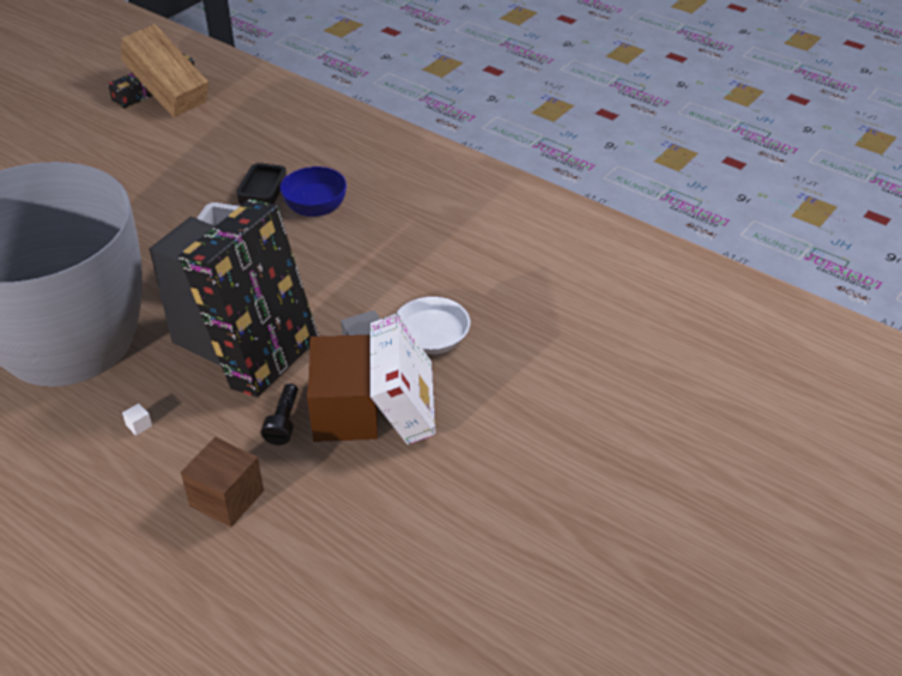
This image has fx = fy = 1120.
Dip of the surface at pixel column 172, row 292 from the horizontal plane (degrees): 90
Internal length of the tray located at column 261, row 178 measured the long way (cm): 6
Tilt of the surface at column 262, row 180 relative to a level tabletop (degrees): 0
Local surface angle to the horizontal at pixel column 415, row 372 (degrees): 65
